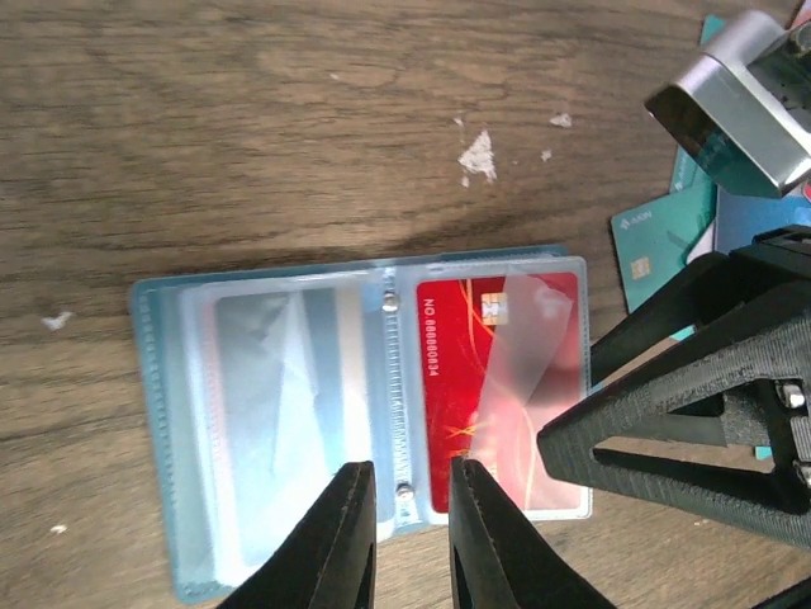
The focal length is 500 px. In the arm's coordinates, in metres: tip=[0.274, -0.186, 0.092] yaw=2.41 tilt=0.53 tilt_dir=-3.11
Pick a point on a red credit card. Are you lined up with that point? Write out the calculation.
Red credit card: at (482, 381)
Where the gripper would land: (327, 401)
Error right in the image ≈ 0.052 m
Error up in the image ≈ 0.004 m
Image right, in the arm's axes = (cos(yaw), sin(yaw)) = (cos(2.41), sin(2.41)) = (-0.744, 0.668)
Image up, in the arm's axes = (-sin(yaw), cos(yaw)) = (-0.668, -0.744)
Move = error right × image right + error up × image up = 0.052 × (-0.744, 0.668) + 0.004 × (-0.668, -0.744) = (-0.041, 0.032) m
Target = tip + move = (0.274, -0.186) + (-0.041, 0.032) = (0.233, -0.154) m
Distance to move = √((-0.041)² + 0.032²) = 0.052 m
Lined up (within 0.02 m)? 0.052 ≥ 0.02, so no
